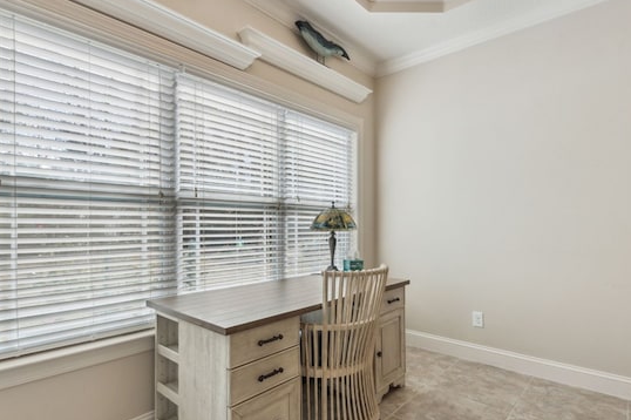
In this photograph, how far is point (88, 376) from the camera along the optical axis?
159 centimetres

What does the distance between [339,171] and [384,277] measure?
168 centimetres

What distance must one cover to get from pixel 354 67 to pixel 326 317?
8.28 ft

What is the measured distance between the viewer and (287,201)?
2752 mm

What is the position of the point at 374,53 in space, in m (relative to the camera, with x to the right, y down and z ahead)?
(0.55, -1.46, 3.37)

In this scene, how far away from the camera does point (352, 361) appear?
5.79ft

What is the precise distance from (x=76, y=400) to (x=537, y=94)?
348 cm

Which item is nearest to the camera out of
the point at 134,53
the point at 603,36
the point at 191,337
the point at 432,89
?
the point at 191,337

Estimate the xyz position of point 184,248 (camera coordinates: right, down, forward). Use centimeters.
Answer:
(-77, 23, 203)

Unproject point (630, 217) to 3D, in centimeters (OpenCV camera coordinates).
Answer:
(203, 5, 238)

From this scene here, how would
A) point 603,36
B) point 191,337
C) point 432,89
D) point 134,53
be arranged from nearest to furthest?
1. point 191,337
2. point 134,53
3. point 603,36
4. point 432,89

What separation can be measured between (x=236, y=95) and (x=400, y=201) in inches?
73.6

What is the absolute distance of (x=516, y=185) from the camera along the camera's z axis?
281 centimetres

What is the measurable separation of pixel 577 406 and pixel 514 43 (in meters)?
2.59

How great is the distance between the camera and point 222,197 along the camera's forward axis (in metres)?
2.22

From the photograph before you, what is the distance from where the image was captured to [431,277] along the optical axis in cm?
322

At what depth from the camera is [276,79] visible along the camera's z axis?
258cm

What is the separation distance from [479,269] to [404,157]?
1213 millimetres

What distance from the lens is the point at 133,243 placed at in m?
1.80

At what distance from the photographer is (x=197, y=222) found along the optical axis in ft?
6.87

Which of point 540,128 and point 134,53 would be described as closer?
point 134,53

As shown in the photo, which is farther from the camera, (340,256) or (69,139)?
(340,256)
